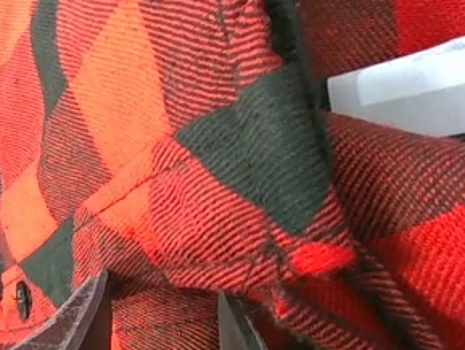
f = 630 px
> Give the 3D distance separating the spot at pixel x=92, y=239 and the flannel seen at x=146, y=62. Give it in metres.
0.049
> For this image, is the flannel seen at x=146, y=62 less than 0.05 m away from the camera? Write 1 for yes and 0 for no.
0
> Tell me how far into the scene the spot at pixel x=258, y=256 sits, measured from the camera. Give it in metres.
0.100
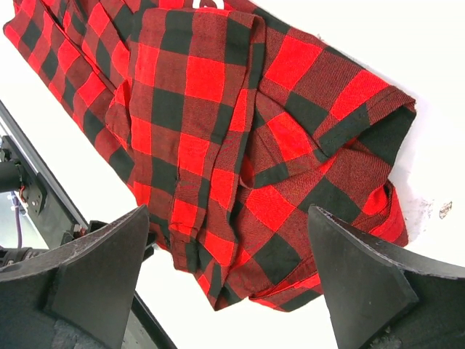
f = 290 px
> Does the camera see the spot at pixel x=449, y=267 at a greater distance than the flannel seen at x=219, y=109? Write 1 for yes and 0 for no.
0
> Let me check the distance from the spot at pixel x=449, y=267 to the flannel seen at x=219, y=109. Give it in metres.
0.231
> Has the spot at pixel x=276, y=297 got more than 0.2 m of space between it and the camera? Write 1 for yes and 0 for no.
1
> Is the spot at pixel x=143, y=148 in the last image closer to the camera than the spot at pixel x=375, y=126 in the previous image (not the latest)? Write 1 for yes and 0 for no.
0
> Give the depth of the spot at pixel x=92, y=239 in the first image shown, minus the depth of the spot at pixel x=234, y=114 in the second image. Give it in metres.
-0.123
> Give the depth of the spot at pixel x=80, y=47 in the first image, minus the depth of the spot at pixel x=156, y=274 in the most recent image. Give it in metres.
-0.260
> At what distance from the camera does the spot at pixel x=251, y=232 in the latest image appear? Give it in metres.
0.280
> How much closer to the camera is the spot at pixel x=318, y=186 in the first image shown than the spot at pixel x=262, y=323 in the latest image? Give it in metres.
0.209
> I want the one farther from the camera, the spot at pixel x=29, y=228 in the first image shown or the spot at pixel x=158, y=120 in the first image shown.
spot at pixel x=29, y=228 in the first image shown
